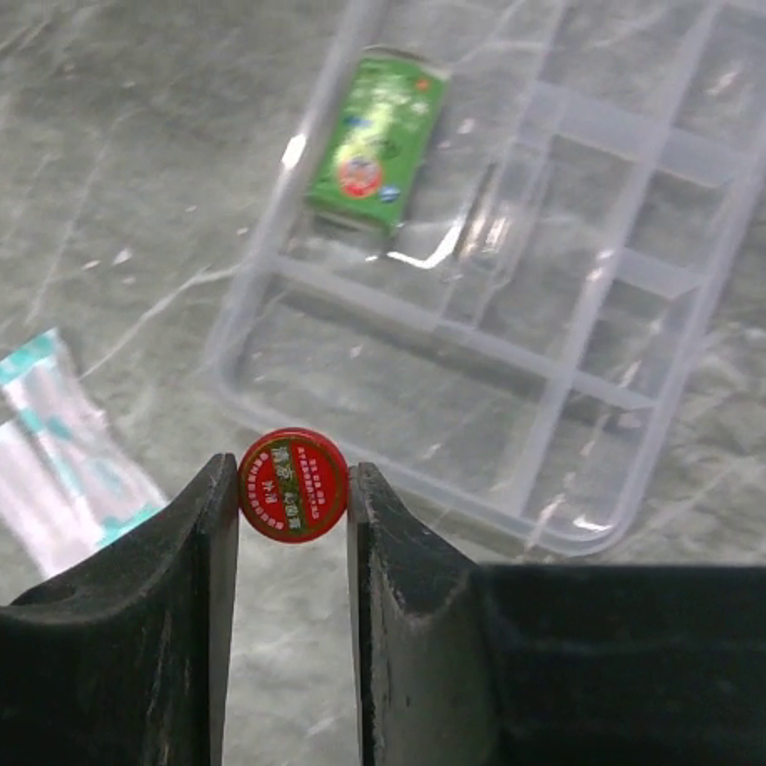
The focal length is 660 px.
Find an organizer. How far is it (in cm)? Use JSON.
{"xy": [499, 351], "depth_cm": 24.8}
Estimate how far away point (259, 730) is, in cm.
24.6
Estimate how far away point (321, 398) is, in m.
0.252
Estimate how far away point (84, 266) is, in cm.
26.2
